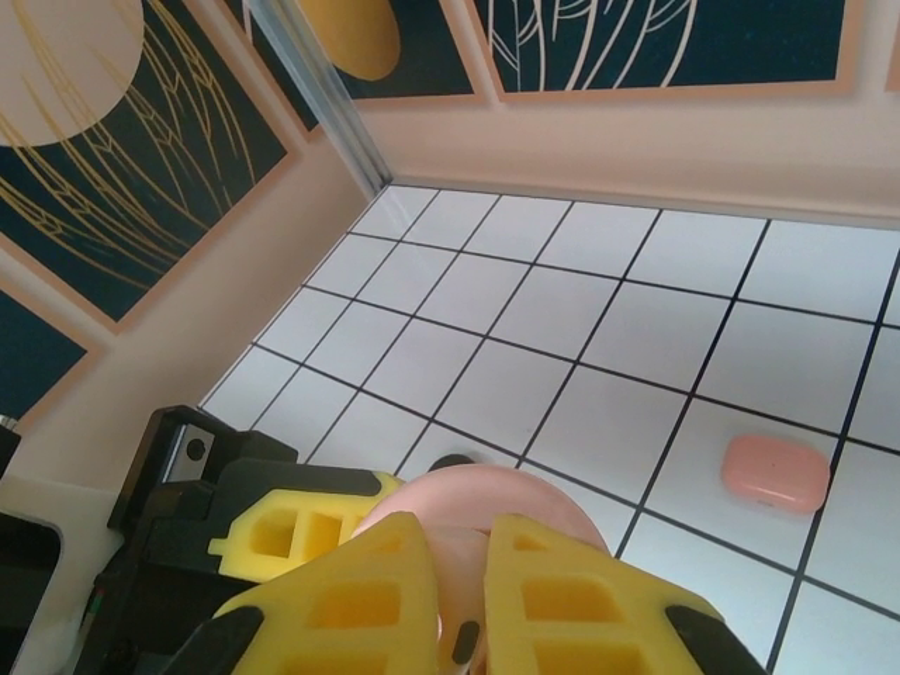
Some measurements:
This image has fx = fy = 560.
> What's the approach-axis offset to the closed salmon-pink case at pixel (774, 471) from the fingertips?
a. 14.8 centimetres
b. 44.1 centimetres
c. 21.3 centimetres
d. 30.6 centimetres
c.
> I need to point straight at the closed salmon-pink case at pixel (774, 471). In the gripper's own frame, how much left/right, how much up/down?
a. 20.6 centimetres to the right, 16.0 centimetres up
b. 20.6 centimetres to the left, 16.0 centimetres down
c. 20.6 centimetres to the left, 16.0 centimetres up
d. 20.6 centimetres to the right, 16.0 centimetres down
d.
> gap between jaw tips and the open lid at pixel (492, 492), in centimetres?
1.1 centimetres
